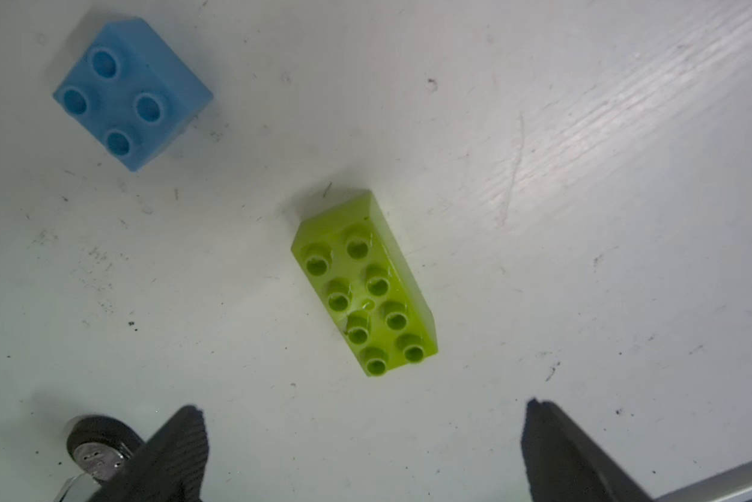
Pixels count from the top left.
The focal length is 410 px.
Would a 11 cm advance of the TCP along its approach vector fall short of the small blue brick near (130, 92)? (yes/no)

No.

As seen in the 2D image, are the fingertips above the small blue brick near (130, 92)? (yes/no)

No.

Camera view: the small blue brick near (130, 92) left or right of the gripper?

Confirmed: left.

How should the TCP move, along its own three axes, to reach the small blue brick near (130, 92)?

Move the gripper 7.3 cm left, 5.9 cm up and 6.1 cm forward.

